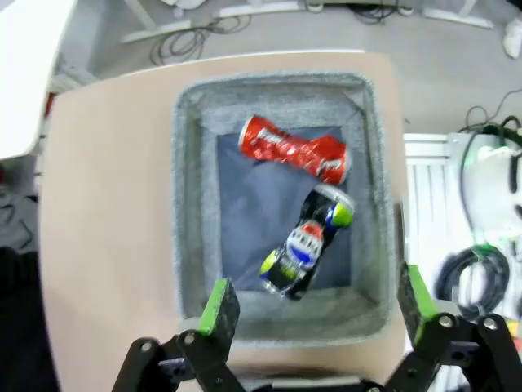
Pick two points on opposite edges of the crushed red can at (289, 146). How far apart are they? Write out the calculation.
True size ≈ 12.8 cm
Edge pixels: (241, 130), (349, 166)
Size in pixels = √((349 − 241)² + (166 − 130)²) = 114 px
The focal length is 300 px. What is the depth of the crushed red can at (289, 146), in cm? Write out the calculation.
Depth = focal length × true size ÷ size in pixels = 300 × 12.8 ÷ 114 = 33.7 cm
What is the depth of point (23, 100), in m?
0.48
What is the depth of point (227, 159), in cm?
37.6
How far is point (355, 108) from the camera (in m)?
0.34
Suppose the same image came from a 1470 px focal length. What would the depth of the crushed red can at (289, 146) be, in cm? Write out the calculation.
Depth = focal length × true size ÷ size in pixels = 1470 × 12.8 ÷ 114 = 165.1 cm
